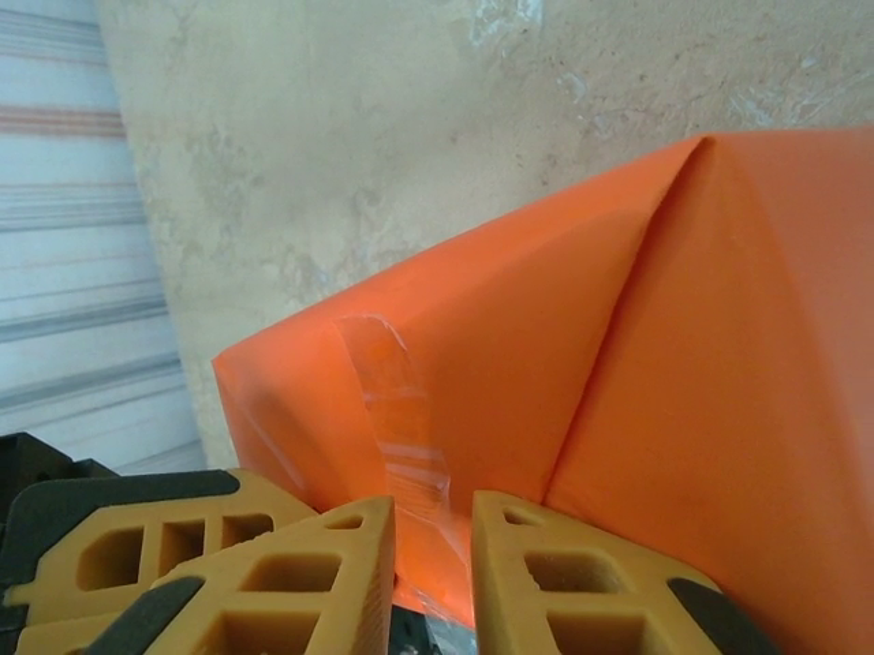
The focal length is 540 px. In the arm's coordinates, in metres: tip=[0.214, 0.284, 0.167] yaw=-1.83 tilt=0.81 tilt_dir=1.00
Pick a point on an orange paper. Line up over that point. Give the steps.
Orange paper: at (635, 355)
Spot straight below the gripper: (449, 511)
Offset right in the image ~ 0.031 m
Offset up in the image ~ 0.036 m
Image right, in the arm's axes = (cos(yaw), sin(yaw)) = (cos(-1.83), sin(-1.83)) = (-0.256, -0.967)
Image up, in the arm's axes = (-sin(yaw), cos(yaw)) = (0.967, -0.256)
Move = offset right * image right + offset up * image up = 0.031 * (-0.256, -0.967) + 0.036 * (0.967, -0.256) = (0.027, -0.039) m
New position = tip + move = (0.214, 0.284) + (0.027, -0.039) = (0.241, 0.245) m
Length of the move = sqrt(0.027**2 + (-0.039)**2) = 0.047 m
Lined up to begin with (within 0.02 m)? 0.047 >= 0.02, so no
